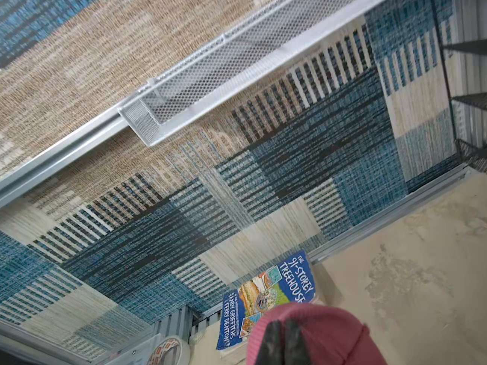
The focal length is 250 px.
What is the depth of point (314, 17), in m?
0.33
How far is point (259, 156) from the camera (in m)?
0.46
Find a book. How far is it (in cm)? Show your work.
Position in the image: (282, 285)
Opposite edges: (220, 325), (311, 272)
Size in pixels = sqrt((311 - 220)^2 + (325 - 272)^2) = 105 px
Actual size: about 19.5 cm
Distance from the camera = focal length * actual size / size in pixels = 250 * 19.5 / 105 = 46.4 cm
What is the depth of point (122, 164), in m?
0.42
